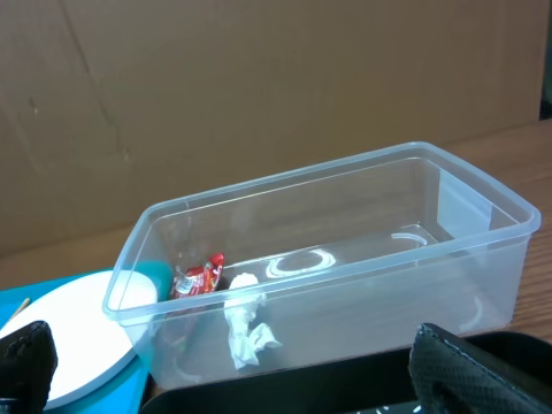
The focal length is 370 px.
After going 10 cm forward, am I still short of the white tissue? Return a boolean.

true

